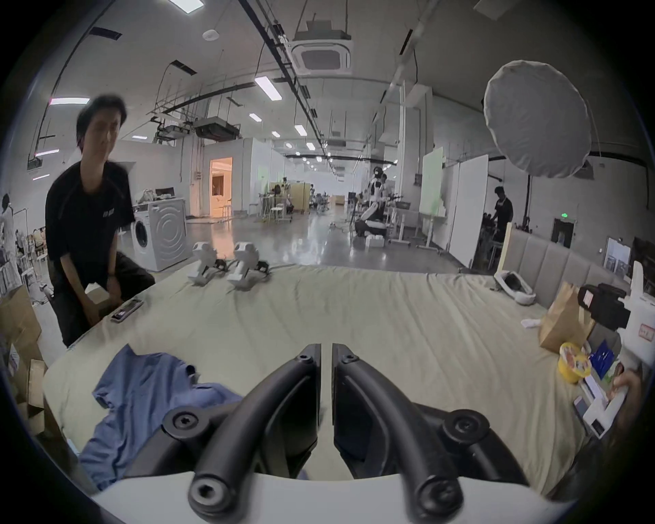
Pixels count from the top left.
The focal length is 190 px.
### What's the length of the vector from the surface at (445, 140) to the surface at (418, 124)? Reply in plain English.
About 1.38 metres, straight-line.

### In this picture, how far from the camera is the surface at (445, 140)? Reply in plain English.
About 5.12 metres from the camera.

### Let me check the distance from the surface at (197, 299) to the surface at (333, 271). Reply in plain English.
About 0.63 metres apart.

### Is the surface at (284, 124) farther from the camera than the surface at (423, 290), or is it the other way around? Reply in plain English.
That's the surface at (284, 124).

